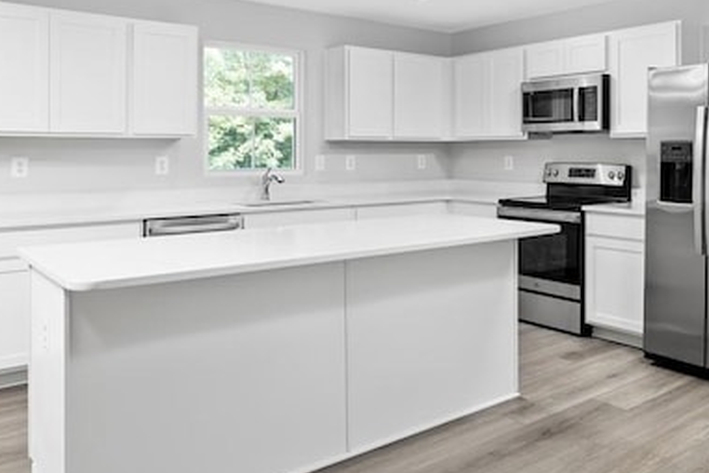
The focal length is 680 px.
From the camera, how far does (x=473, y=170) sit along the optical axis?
20.4 feet

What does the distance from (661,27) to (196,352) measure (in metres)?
3.64

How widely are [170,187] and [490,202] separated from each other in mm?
2400

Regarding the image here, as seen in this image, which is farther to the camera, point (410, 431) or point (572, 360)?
point (572, 360)

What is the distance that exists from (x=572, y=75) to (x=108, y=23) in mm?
3119

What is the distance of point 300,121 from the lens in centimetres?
542

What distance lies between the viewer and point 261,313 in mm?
2510

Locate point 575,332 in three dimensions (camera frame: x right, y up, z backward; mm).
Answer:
(1526, -658, -4628)

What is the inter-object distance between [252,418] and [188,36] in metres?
2.87

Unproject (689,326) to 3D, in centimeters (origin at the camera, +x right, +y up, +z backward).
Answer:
(187, -50, -373)

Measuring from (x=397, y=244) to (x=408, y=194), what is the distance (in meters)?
3.38

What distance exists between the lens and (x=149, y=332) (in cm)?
227

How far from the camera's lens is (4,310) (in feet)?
12.0

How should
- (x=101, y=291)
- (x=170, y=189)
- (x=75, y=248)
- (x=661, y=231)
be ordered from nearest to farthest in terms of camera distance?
1. (x=101, y=291)
2. (x=75, y=248)
3. (x=661, y=231)
4. (x=170, y=189)

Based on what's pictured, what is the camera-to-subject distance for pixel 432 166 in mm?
6335

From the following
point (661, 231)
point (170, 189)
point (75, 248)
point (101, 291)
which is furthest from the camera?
point (170, 189)

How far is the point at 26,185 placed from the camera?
422 centimetres

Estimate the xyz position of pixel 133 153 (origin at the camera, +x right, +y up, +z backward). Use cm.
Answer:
(-146, 55, -460)

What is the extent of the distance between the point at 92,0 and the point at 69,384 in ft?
10.0

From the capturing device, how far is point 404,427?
2.98 m

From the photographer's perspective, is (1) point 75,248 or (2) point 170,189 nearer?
(1) point 75,248

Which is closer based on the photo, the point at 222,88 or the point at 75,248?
the point at 75,248

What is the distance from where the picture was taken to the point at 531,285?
16.2 feet
